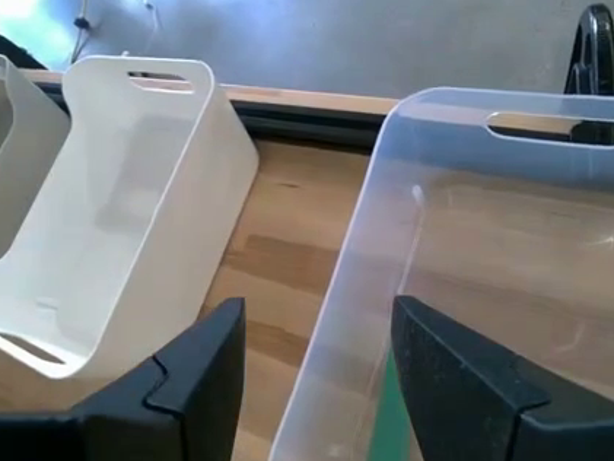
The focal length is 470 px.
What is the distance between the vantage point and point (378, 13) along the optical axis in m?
1.556

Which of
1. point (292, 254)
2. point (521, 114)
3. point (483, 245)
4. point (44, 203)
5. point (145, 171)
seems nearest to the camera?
point (521, 114)

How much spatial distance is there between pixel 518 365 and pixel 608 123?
0.199 m

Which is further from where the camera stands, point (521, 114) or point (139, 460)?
point (521, 114)

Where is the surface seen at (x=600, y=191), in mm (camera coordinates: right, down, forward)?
(155, -20, 259)

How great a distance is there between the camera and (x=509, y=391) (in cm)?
6.5

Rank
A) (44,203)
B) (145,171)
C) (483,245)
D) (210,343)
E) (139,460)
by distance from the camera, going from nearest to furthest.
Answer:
(139,460) < (210,343) < (483,245) < (44,203) < (145,171)

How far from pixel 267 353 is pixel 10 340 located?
16.1 centimetres

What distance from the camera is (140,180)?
1.237 ft

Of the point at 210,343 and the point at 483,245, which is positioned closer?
the point at 210,343

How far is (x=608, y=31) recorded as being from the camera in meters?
0.238

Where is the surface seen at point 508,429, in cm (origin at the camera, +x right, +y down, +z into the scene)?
(2.6, 2.6, 6.3)

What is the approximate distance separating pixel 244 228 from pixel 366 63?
130.1cm

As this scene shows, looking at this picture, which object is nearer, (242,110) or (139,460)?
(139,460)

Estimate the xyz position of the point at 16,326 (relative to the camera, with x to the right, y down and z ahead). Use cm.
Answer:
(-19.7, 6.5, 30.8)

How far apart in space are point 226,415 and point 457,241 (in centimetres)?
21.8

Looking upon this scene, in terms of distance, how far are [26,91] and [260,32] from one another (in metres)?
1.469

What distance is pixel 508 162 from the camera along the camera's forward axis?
26.0 centimetres

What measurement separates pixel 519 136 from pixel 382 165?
0.071m

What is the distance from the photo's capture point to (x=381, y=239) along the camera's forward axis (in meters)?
0.291

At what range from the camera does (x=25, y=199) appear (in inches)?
15.77

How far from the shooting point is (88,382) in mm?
326

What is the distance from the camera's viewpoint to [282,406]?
10.83 inches
